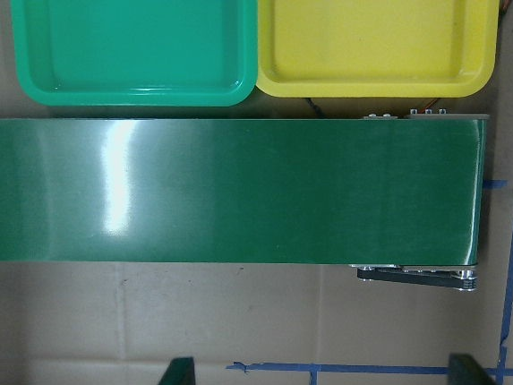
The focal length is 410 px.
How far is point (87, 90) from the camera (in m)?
0.467
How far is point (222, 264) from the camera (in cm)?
51.0
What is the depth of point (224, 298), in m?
0.517
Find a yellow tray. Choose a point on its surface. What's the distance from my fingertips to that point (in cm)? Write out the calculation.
Where the fingertips would meet: at (319, 367), depth ≈ 16.0 cm
Yellow tray: at (323, 48), depth ≈ 46.4 cm
Forward = object depth − fingertip depth = 46.4 − 16.0 = 30.4 cm
Right of the fingertips ≈ 2.5 cm
Down from the fingertips ≈ -24.4 cm
Straight-line distance = √(forward² + right² + down²) = √(30.4² + 2.5² + (-24.4)²) = 39.1 cm
